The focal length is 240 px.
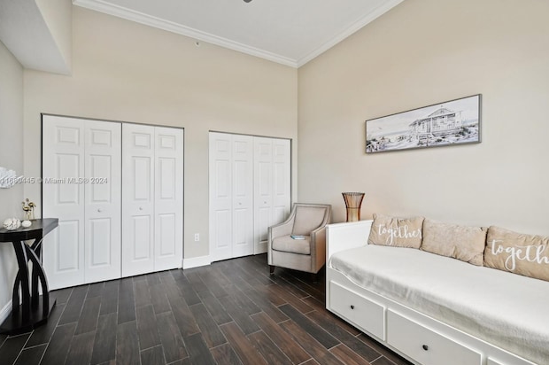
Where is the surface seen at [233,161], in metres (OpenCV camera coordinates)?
(-0.65, -0.33, 3.85)

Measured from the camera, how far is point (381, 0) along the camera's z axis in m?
2.79

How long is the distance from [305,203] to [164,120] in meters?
2.42

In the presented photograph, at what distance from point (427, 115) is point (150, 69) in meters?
3.39

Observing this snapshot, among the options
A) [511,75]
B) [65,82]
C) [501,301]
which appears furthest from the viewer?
[65,82]

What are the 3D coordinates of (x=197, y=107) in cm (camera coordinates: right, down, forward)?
(-110, -108, 353)

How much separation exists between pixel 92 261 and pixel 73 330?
1.05 meters

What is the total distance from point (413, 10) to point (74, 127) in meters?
3.99

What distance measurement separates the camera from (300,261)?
301 centimetres

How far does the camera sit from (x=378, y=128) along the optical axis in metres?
2.96

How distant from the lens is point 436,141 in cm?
240

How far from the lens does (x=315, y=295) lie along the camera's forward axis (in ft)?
8.72

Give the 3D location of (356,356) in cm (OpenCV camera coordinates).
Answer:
(58, 123, 172)

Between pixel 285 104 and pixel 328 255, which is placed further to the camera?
pixel 285 104

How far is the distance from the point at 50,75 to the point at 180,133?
1442 mm

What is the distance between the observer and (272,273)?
3257 millimetres

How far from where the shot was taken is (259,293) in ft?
8.85

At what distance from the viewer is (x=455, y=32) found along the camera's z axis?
88.9 inches

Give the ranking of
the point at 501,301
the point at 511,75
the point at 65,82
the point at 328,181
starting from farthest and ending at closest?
the point at 328,181 → the point at 65,82 → the point at 511,75 → the point at 501,301

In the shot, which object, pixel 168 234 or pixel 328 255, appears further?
pixel 168 234

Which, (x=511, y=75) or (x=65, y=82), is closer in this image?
(x=511, y=75)

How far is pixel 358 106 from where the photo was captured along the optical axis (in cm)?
325

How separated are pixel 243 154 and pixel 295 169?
1.02 meters
